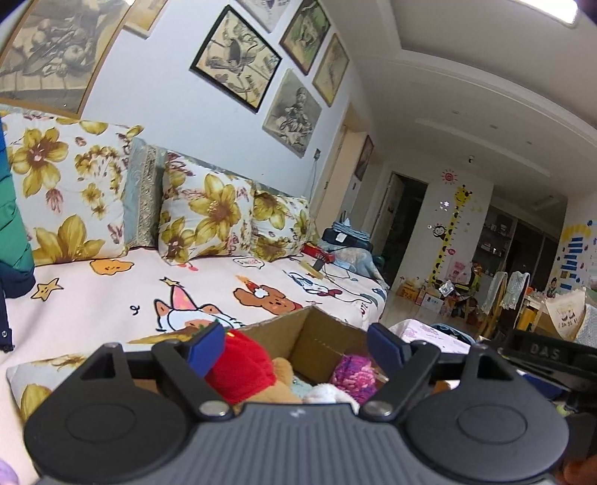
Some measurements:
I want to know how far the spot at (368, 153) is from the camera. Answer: The spot at (368, 153) lies at roughly 2829mm from the camera.
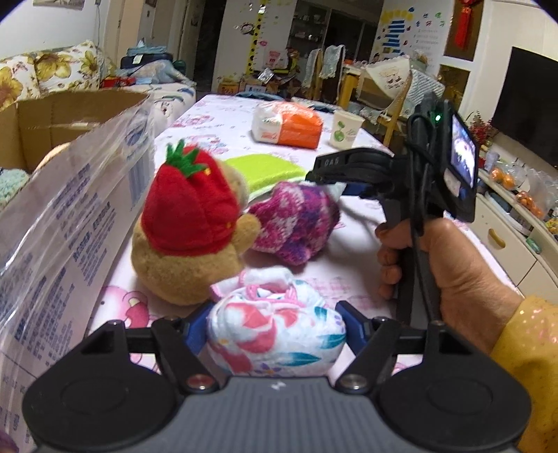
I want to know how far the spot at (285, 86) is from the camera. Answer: The spot at (285, 86) lies at roughly 3074mm from the camera.
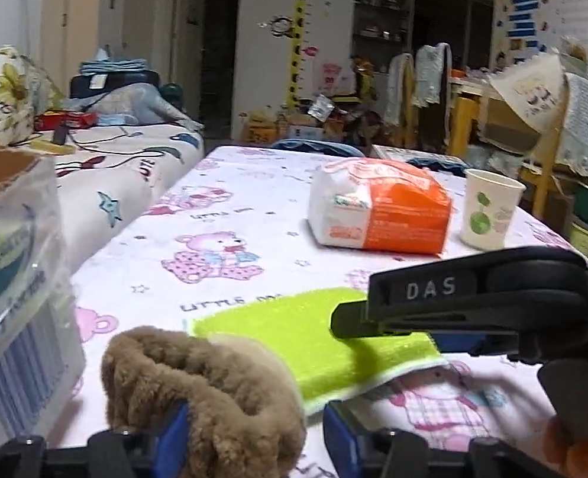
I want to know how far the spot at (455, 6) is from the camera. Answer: The spot at (455, 6) lies at roughly 3524mm from the camera.
